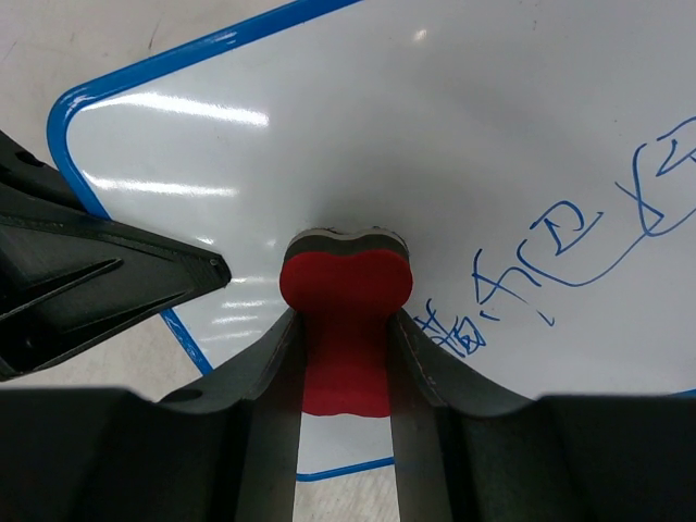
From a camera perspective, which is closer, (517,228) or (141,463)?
(141,463)

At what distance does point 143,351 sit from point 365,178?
22.2 centimetres

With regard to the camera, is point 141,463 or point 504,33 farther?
point 504,33

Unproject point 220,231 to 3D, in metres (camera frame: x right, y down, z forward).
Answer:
(-0.049, -0.014, 0.161)

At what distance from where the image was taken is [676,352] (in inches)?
8.05

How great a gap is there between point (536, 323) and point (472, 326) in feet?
0.098

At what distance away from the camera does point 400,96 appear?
0.468 feet

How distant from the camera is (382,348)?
0.102m

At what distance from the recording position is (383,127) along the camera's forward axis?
0.484 ft

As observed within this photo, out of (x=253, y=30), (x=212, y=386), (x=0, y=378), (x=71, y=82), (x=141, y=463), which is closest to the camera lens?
(x=141, y=463)

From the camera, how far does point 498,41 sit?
0.136 meters

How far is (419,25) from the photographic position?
131mm

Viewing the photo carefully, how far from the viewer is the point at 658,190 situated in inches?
6.42

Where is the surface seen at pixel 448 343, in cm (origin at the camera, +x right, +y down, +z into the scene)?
(4.5, 3.5, 19.4)

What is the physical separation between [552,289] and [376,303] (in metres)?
0.093

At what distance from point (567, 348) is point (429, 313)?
73 mm

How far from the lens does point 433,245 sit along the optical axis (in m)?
0.171

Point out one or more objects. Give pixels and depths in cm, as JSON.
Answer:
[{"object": "red eraser", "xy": [346, 284], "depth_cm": 13.3}]
